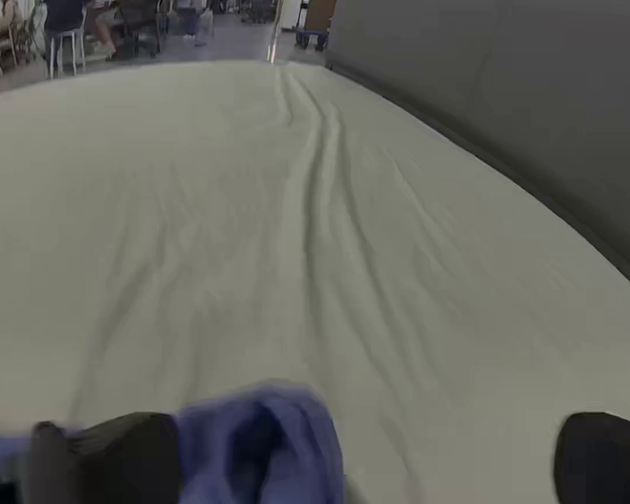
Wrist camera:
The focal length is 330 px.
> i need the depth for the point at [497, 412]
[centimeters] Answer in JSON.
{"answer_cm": 23.4}
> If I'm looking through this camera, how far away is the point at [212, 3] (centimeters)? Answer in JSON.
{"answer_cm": 531.3}
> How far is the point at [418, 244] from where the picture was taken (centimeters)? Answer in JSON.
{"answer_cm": 39.9}
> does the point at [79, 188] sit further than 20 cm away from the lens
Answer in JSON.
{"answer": true}
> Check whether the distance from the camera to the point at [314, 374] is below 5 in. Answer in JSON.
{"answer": false}
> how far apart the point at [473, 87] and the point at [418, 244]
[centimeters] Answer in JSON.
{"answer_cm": 50.8}
